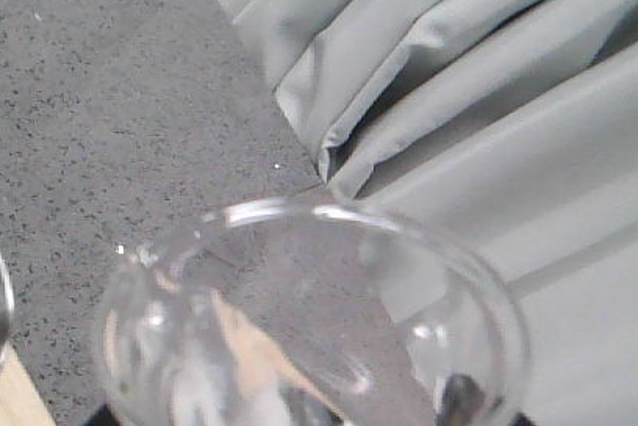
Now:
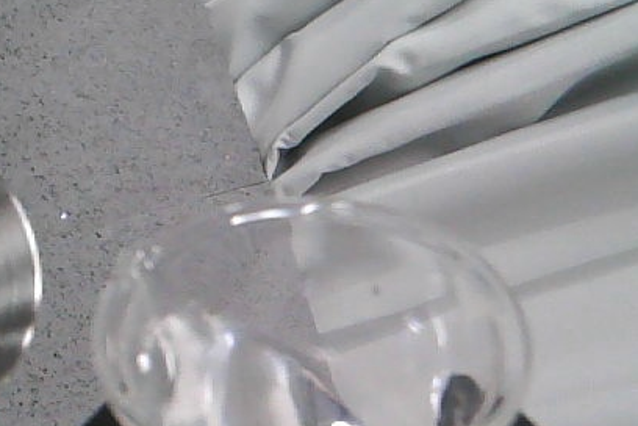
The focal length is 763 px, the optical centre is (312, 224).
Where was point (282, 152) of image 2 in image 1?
[332, 151]
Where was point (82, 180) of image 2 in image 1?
[133, 213]
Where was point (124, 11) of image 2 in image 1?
[150, 43]
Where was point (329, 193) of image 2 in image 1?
[385, 184]
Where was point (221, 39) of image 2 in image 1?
[252, 53]
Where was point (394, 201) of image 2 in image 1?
[453, 179]
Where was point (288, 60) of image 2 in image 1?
[321, 59]
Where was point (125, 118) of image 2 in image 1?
[168, 146]
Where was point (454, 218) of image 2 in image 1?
[519, 185]
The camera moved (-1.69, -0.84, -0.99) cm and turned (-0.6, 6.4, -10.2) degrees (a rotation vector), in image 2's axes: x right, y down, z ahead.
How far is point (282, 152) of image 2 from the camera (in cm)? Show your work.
In image 1: (332, 151)
Lens distortion: small
Without the rotation = (332, 151) rotated by (0.6, -6.4, 10.2) degrees = (260, 140)
Parallax in x = 260 - 282 = -22 px
Pixels from centre = 260 - 312 = -52 px
Depth = (focal length · move right - pixels from centre · move ahead) / parallax = (763 · (-1.69) - (-52) · (-0.99)) / (-22) = (-1289.47 - 51.48) / (-22) = -1340.95 / (-22) = 61.0 cm
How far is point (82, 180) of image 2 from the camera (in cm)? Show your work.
In image 1: (133, 213)
Lens distortion: small
Without the rotation = (133, 213) rotated by (0.6, -6.4, 10.2) degrees = (46, 164)
Parallax in x = 46 - 82 = -36 px
Pixels from centre = 46 - 312 = -266 px
Depth = (focal length · move right - pixels from centre · move ahead) / parallax = (763 · (-1.69) - (-266) · (-0.99)) / (-36) = (-1289.47 - 263.34) / (-36) = -1552.81 / (-36) = 43.1 cm
